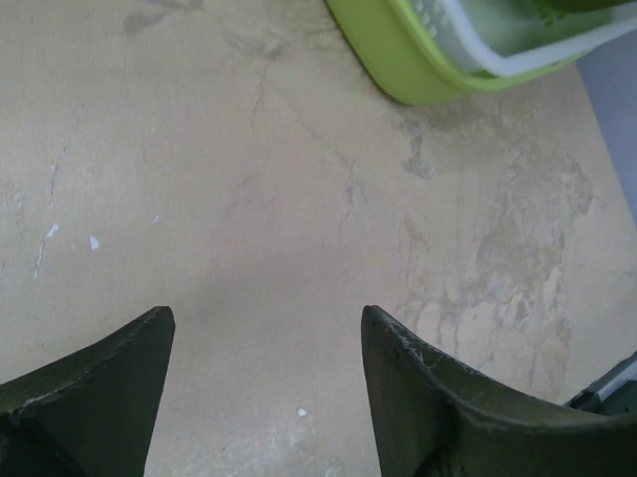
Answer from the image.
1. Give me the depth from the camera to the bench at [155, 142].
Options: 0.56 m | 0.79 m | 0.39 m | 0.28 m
0.28 m
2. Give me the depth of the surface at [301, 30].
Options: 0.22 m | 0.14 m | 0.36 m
0.36 m
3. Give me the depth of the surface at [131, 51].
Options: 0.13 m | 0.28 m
0.28 m
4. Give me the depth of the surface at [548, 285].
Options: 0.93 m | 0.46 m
0.46 m
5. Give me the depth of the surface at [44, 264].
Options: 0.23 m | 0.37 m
0.23 m
